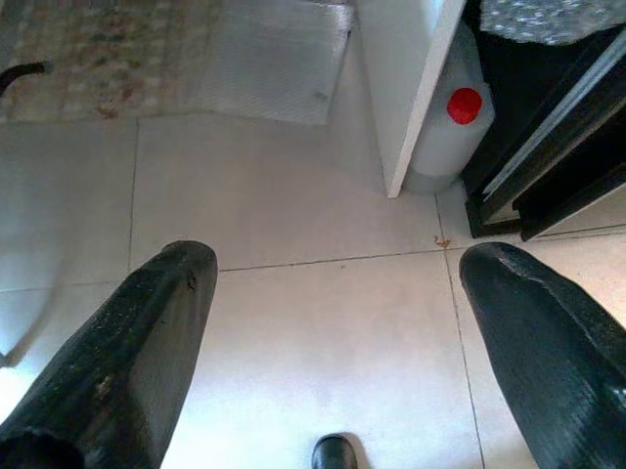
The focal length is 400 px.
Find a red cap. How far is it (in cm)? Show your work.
Position in the image: (464, 105)
Endpoints: (457, 122), (470, 89)
Apparent span = √((470 − 457)² + (122 − 89)²) = 35 px
Physical span ≈ 4.3 cm
Distance from the camera = focal length × physical span ÷ apparent span = 400 × 4.3 ÷ 35 = 49.1 cm
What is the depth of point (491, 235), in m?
0.68
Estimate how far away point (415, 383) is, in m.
0.63
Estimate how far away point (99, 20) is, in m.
0.88
